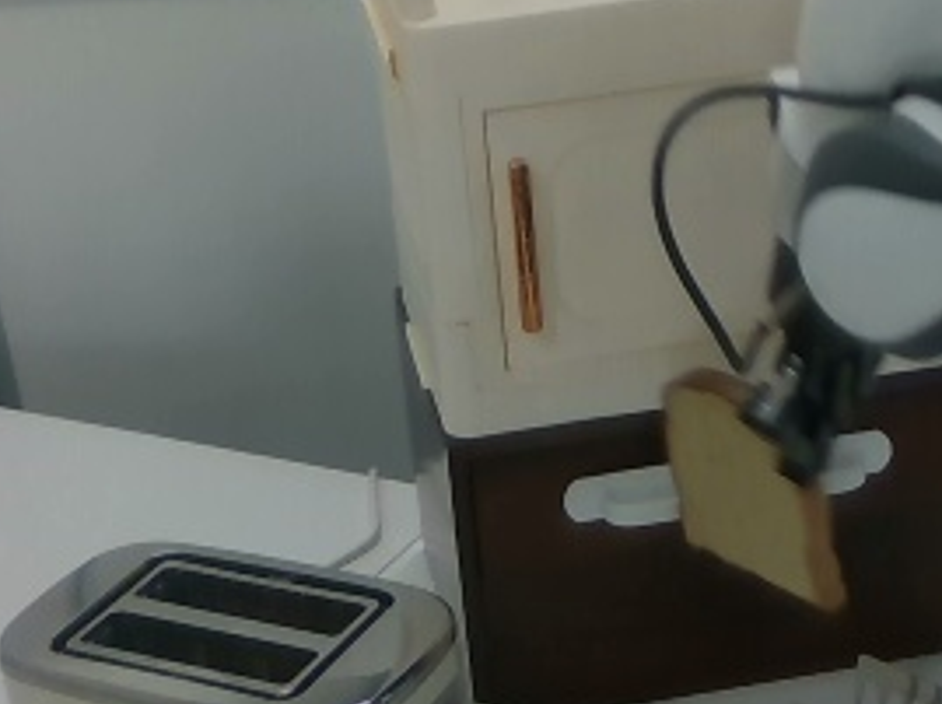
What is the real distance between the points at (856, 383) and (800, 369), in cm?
5.9
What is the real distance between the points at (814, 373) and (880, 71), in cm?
18.8
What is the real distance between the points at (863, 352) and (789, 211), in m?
0.122
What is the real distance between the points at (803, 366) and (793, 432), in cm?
3.5
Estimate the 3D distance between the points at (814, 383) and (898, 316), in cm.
22.1
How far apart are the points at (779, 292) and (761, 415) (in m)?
0.062
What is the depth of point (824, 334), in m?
1.040
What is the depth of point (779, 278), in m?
1.042
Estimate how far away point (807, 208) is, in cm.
86.1
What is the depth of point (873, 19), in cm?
89.0
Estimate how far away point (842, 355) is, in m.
1.073
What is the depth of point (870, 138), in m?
0.833
